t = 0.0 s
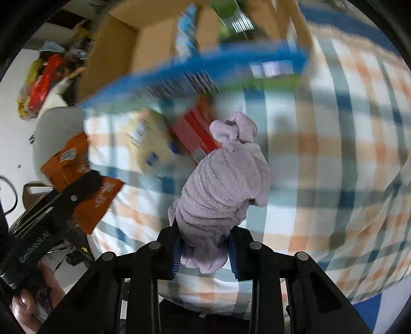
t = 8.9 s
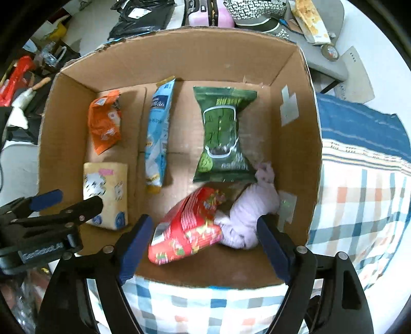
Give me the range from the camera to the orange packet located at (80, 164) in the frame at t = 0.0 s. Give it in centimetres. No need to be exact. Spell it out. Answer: Fourteen centimetres
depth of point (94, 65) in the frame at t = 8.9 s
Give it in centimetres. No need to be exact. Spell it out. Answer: Thirteen centimetres
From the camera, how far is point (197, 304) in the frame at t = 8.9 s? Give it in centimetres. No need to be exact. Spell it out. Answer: Twenty centimetres
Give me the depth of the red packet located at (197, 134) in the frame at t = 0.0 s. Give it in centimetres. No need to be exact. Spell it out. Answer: Twenty-two centimetres
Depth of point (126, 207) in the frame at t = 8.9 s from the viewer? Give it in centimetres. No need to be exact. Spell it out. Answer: Twenty centimetres
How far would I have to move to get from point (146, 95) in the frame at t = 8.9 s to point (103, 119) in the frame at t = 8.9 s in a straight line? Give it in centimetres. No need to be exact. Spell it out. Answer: Seven centimetres
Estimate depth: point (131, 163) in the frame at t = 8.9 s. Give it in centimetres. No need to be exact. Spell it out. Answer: Twenty-one centimetres
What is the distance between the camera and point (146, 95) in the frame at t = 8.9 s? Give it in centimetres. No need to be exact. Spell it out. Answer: Twenty-one centimetres
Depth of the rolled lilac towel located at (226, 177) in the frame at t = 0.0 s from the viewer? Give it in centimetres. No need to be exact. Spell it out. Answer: Eight centimetres
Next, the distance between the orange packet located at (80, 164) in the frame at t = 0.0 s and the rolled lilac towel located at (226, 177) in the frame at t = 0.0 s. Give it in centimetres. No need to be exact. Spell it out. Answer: Sixteen centimetres
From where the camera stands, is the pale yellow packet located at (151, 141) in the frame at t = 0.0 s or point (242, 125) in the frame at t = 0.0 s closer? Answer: Point (242, 125) in the frame at t = 0.0 s
